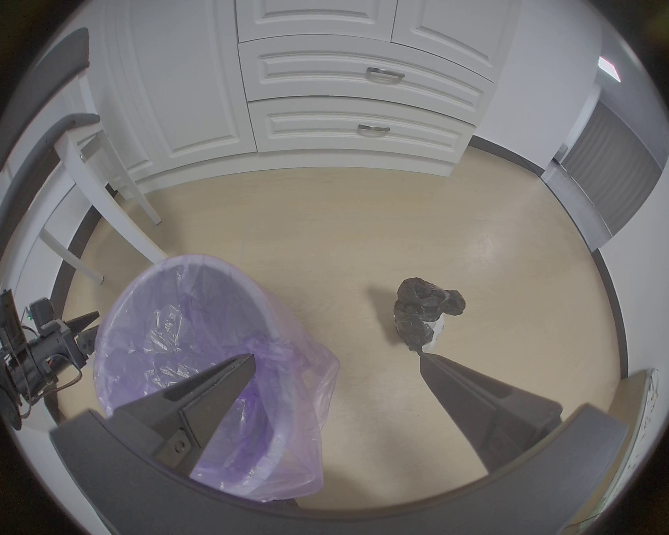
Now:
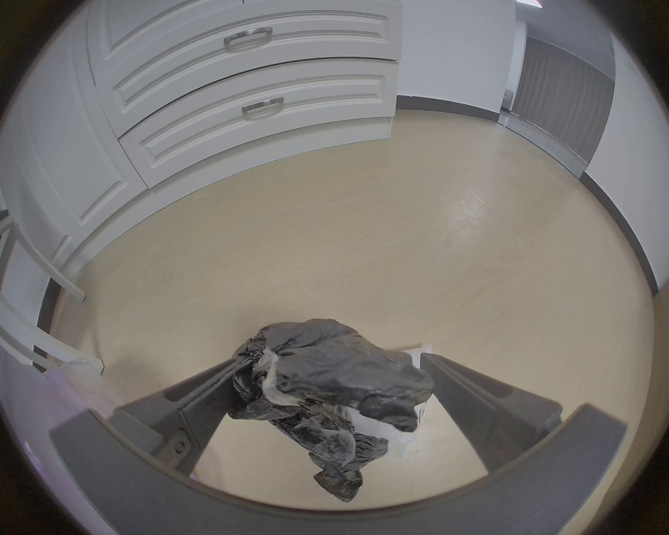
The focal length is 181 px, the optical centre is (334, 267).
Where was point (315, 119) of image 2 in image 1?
[404, 150]
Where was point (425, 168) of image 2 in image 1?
[465, 213]
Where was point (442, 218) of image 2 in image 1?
[464, 252]
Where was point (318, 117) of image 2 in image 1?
[406, 149]
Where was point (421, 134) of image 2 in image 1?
[471, 178]
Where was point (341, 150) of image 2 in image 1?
[412, 177]
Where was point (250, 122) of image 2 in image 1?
[359, 136]
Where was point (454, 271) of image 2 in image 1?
[462, 284]
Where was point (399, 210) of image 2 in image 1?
[442, 239]
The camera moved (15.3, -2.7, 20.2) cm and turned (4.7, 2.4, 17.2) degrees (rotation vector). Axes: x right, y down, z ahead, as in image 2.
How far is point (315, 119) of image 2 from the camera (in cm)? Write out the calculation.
In image 1: (404, 150)
Lens distortion: too large to triangulate
Estimated depth ≈ 41.6 cm
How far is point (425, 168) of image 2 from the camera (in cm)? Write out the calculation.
In image 1: (465, 213)
Lens distortion: too large to triangulate
Estimated depth ≈ 41.4 cm
